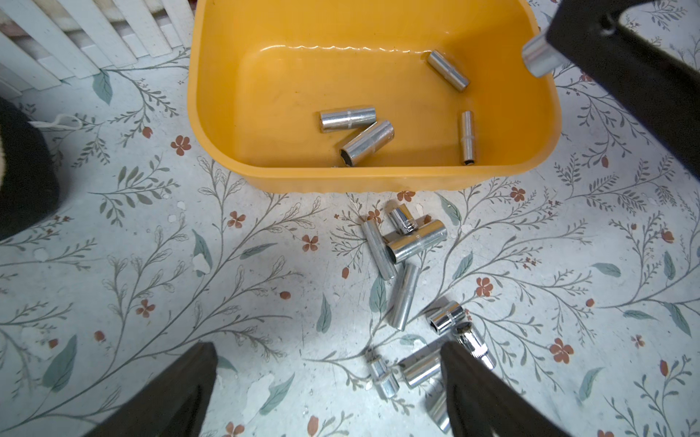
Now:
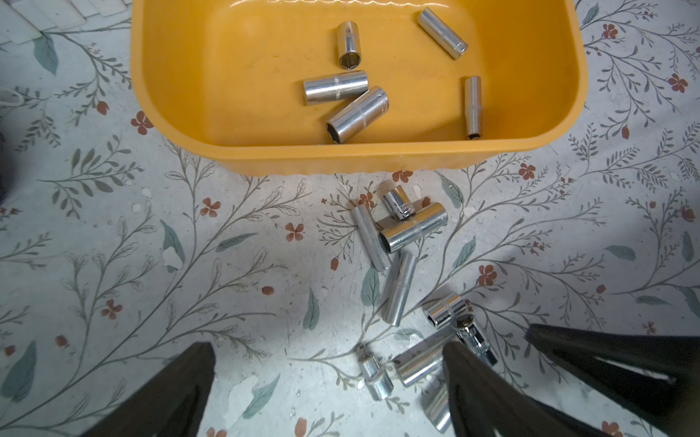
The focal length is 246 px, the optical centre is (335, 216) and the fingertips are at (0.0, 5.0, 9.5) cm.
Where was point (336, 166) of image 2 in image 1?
[348, 186]
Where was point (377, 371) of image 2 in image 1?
[385, 372]
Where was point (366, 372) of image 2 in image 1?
[374, 373]
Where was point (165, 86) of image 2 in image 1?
[209, 116]
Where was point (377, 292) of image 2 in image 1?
[384, 300]
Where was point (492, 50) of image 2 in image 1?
[483, 89]
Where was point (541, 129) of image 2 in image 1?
[526, 157]
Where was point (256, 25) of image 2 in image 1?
[280, 66]
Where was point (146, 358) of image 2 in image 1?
[173, 354]
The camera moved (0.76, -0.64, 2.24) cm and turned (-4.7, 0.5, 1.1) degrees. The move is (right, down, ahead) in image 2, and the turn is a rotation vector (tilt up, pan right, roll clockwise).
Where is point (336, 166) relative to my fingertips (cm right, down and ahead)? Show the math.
Same point in image 1: (348, 186)
Lens distortion: small
With the camera's turn undone = (348, 186) rotated by (4.7, -0.5, -1.1) degrees = (345, 165)
Disparity in x = 345 - 336 = 9 px, too small to triangulate
Depth by eye ≈ 16.2 cm
Right of the camera ≈ 0.1 cm
Down from the camera ≈ -3.1 cm
From the fingertips = (right, down, depth) - fingertips = (0.1, -3.1, 16.2) - (0.0, 5.0, 9.5) = (0.1, -8.1, 6.7) cm
Would closing now pinch that exact spot? no
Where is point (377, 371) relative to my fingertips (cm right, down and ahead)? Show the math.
Same point in image 1: (385, 372)
Lens distortion: small
With the camera's turn undone = (385, 372) rotated by (4.7, -0.5, -1.1) degrees = (383, 344)
Disparity in y = 344 - 371 = -27 px
Pixels from centre = 344 - 216 = 128 px
Depth = (focal length * move down - pixels from centre * move ahead) / disparity = (246 * (-0.64) - 128 * 2.24) / (-27) = (-157.44 - 286.72) / (-27) = -444.16 / (-27) = 16.5 cm
Right of the camera ≈ 2.9 cm
Down from the camera ≈ 9.9 cm
From the fingertips = (right, down, depth) - fingertips = (2.9, 9.9, 16.5) - (0.0, 5.0, 9.5) = (2.9, 4.9, 7.0) cm
Would closing now pinch that exact spot? no
